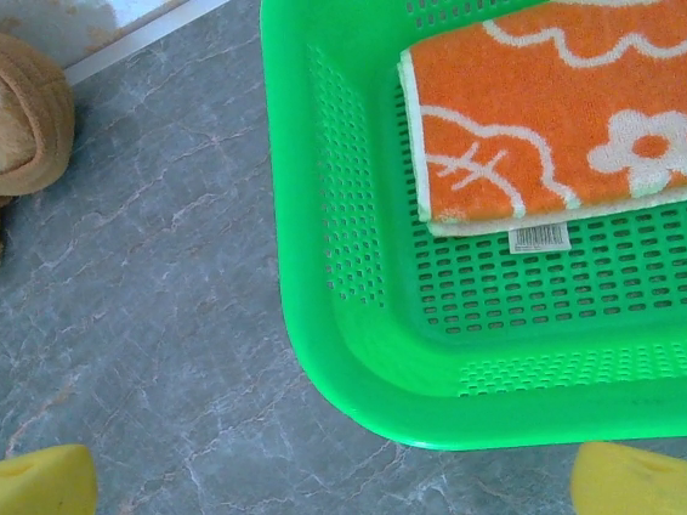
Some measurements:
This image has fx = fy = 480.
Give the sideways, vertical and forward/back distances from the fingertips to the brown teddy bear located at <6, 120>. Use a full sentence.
In the tool frame, the brown teddy bear located at <6, 120> is offset from the fingertips by 21.9 centimeters left, 3.5 centimeters up and 26.4 centimeters forward.
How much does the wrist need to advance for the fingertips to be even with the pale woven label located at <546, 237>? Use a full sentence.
Ignoring sideways offset, the pale woven label located at <546, 237> is ahead of the fingertips along the approach axis by 17.1 centimeters.
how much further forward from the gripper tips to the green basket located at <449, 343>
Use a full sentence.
Only counting the approach direction, the green basket located at <449, 343> is forward of the fingertip plane by 15.7 centimeters.
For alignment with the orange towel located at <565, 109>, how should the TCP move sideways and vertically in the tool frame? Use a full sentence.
The gripper is lined up with the orange towel located at <565, 109> once it moves 12.3 centimeters right and 4.8 centimeters up.
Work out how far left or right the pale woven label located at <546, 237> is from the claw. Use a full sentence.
The TCP must translate sideways to align with the pale woven label located at <546, 237>, by 11.5 centimeters right.
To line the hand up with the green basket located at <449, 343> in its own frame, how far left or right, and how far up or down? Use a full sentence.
To center the green basket located at <449, 343> on the tool axis, the gripper moves 6.6 centimeters right and 7.2 centimeters down.
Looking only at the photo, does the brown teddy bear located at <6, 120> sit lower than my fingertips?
No.
